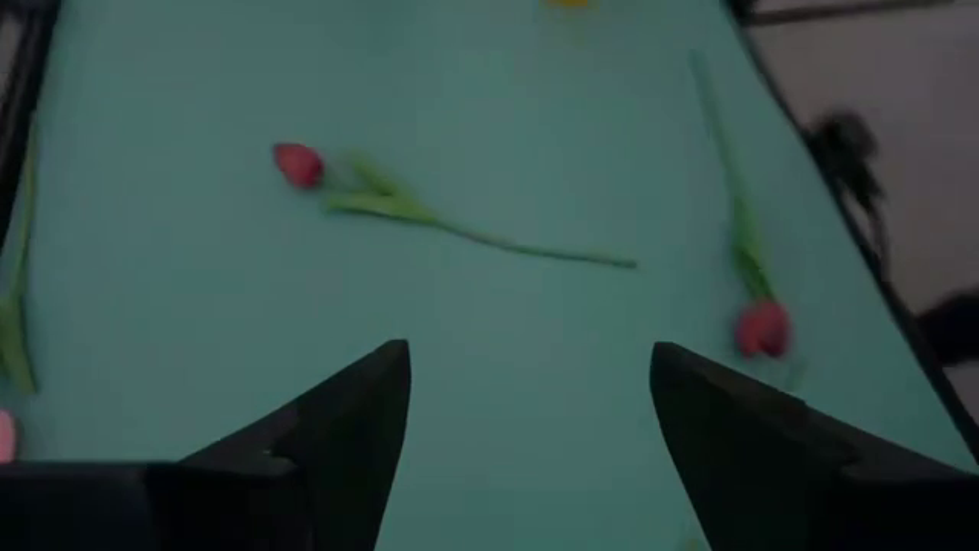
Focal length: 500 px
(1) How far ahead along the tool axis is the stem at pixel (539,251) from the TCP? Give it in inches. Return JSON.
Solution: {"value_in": 12.4}
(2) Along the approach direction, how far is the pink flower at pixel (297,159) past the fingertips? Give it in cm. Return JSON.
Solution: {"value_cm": 34.3}
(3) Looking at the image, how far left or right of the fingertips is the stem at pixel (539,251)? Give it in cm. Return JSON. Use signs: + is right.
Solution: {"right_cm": 2.9}
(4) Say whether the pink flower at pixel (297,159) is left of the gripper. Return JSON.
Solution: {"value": true}
